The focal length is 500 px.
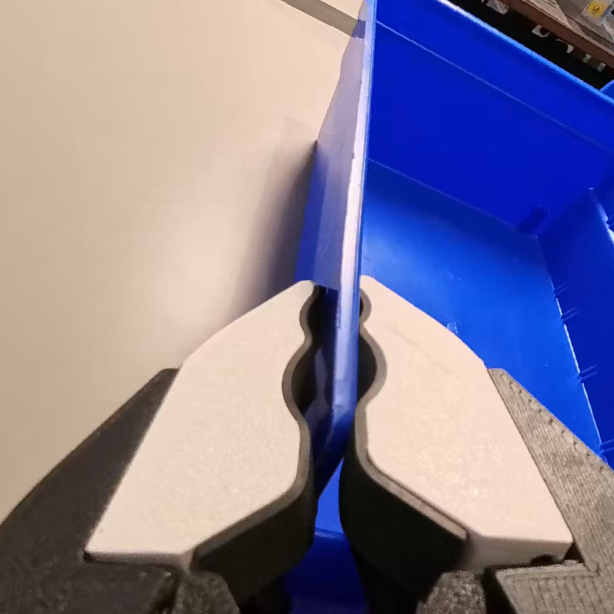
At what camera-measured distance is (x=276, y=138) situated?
31.7cm

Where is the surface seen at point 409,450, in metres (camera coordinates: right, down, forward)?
(0.016, 0.023, 0.077)

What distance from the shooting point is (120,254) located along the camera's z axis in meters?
0.218

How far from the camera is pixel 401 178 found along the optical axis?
33.9 cm

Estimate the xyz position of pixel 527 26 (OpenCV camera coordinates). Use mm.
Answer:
(782, -988, 1723)

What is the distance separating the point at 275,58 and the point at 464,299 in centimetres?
23.5

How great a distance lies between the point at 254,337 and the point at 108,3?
0.323 metres

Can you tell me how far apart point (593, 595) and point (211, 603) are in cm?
4.5

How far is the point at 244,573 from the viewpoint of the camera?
0.070 m

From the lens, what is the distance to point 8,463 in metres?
0.155

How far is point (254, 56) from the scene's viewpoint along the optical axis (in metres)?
0.367

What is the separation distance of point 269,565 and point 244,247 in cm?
19.0

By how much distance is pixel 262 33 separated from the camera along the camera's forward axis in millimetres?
395

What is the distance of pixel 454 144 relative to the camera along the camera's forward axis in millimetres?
329

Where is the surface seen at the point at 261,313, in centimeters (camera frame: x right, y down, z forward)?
(-1.0, 0.2, 11.2)

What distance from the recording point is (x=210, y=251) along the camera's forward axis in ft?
0.784

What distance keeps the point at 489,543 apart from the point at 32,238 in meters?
0.204
